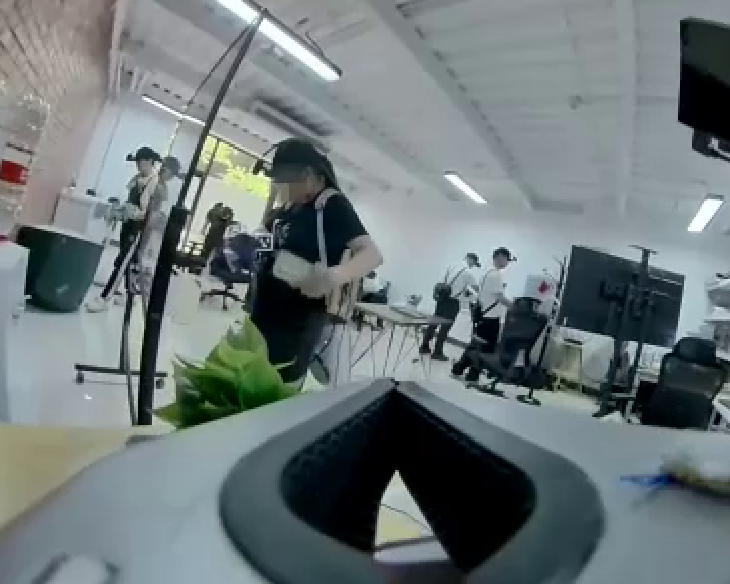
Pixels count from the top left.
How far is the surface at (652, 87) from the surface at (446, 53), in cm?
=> Looks like 171.6 centimetres.
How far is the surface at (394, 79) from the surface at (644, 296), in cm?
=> Looks like 314.9 centimetres.
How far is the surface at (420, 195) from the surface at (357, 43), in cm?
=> Looks like 289.1 centimetres.
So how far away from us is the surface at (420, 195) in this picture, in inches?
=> Roughly 188.0 inches from the viewpoint.
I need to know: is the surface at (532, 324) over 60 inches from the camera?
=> Yes
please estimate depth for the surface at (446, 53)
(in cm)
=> 192.5 centimetres.
